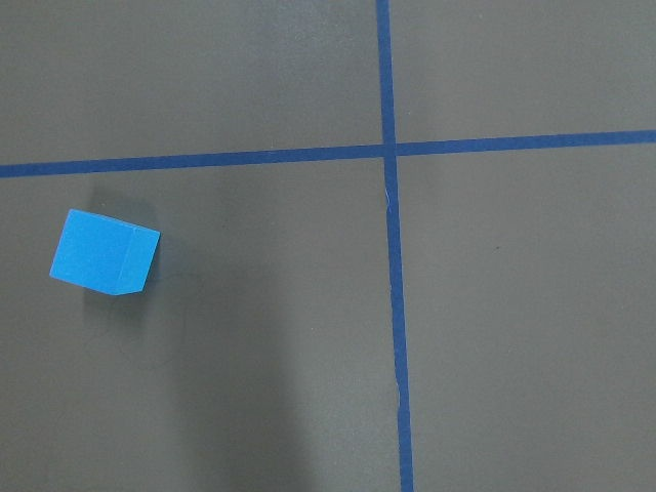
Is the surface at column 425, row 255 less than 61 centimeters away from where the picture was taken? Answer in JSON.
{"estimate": true}

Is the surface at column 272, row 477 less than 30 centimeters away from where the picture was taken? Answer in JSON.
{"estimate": false}

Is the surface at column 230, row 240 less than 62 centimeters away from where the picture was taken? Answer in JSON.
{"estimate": true}

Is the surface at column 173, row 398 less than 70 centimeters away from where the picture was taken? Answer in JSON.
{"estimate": true}

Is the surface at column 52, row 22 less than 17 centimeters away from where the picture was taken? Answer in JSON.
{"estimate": false}

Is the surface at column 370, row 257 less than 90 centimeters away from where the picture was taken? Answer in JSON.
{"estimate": true}

